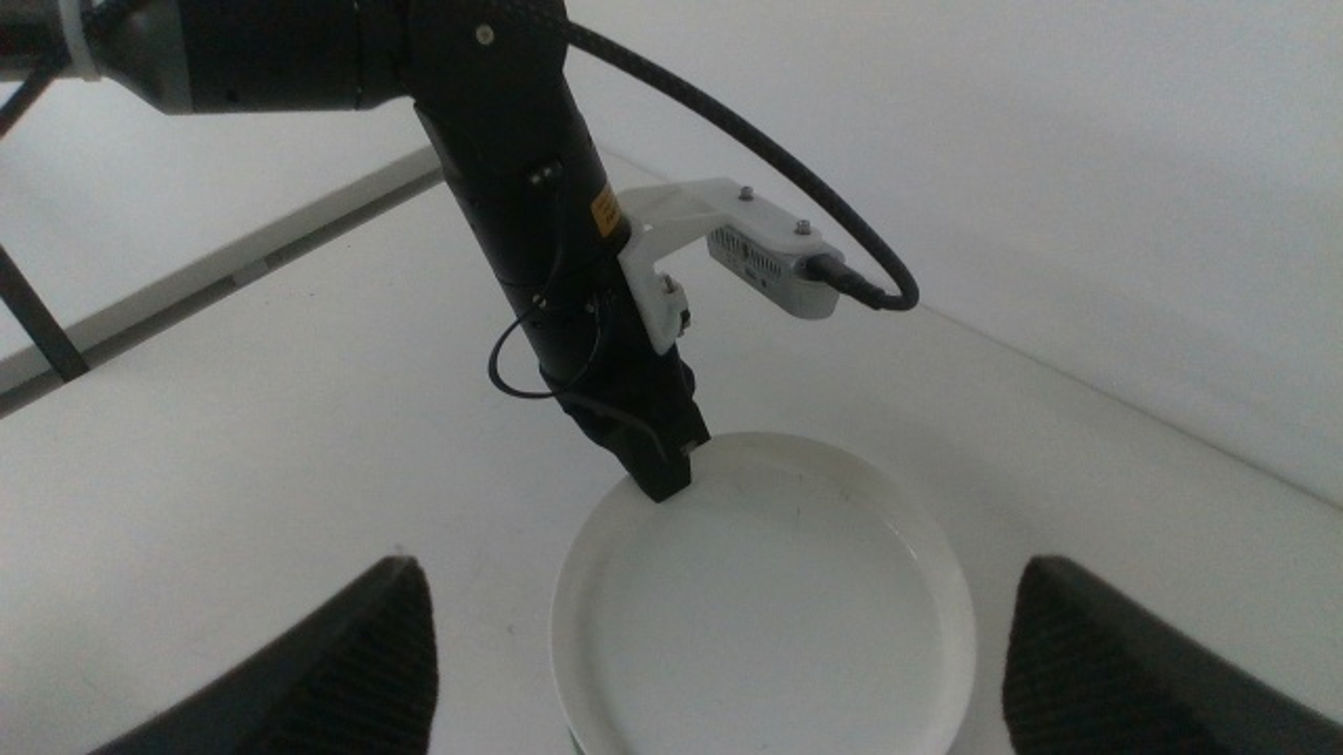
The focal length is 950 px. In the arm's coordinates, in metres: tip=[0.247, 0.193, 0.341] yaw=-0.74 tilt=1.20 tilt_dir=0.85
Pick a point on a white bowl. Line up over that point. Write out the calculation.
White bowl: at (766, 611)
Going straight down, the gripper lands: below the picture
Offset right in the picture ≈ 0.029 m
Offset up in the picture ≈ 0.227 m
Picture right, in the arm's axes = (cos(yaw), sin(yaw)) = (cos(-0.74), sin(-0.74)) = (0.738, -0.674)
Picture up, in the arm's axes = (-sin(yaw), cos(yaw)) = (0.674, 0.738)
Move = offset right × picture right + offset up × picture up = 0.029 × (0.738, -0.674) + 0.227 × (0.674, 0.738) = (0.174, 0.148) m
Goal = tip + move = (0.247, 0.193) + (0.174, 0.148) = (0.421, 0.341) m
Distance to move = √(0.174² + 0.148²) = 0.228 m
Lined up to begin with (within 0.02 m)? 0.228 ≥ 0.02, so no
